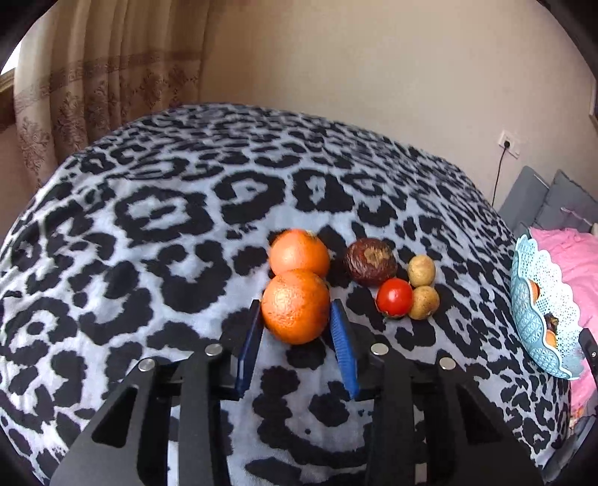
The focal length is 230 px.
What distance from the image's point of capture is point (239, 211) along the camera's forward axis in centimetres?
19.1

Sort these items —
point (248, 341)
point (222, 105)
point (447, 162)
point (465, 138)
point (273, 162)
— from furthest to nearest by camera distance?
point (465, 138) → point (447, 162) → point (222, 105) → point (273, 162) → point (248, 341)

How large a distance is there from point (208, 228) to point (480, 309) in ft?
0.867

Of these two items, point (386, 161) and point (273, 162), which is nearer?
point (273, 162)

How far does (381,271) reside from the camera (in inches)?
6.15

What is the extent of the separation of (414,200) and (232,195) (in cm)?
22.0

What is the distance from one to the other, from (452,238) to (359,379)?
0.816 feet

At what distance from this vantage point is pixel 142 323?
0.112m

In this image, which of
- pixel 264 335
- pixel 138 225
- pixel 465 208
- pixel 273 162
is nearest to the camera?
pixel 264 335

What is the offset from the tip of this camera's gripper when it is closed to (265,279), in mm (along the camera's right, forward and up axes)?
(-20, 24, 13)

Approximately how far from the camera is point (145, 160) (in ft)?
0.698

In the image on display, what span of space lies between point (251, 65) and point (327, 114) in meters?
0.402

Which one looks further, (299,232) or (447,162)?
(447,162)

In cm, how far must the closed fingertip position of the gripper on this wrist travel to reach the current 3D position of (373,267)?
6.5

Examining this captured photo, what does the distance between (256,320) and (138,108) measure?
2.762 ft

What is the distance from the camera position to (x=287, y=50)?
679 millimetres

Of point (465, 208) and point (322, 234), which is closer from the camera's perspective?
point (322, 234)

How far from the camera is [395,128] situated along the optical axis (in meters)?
0.833

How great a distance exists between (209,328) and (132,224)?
0.114 m

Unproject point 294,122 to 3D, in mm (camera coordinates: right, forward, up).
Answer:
(-4, 372, 225)

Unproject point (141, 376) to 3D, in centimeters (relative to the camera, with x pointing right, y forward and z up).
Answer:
(-4.8, 5.1, -4.0)

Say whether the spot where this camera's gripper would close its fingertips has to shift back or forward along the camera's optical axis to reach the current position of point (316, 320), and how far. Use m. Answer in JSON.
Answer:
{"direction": "back", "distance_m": 0.018}

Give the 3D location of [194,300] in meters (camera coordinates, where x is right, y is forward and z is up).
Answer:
(-0.064, 0.131, -0.033)

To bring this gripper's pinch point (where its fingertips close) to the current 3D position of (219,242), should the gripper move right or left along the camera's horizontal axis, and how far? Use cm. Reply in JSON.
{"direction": "left", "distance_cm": 5.7}

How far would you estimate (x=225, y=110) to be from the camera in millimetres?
370

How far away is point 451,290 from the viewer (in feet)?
0.589

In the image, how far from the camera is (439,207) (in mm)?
275
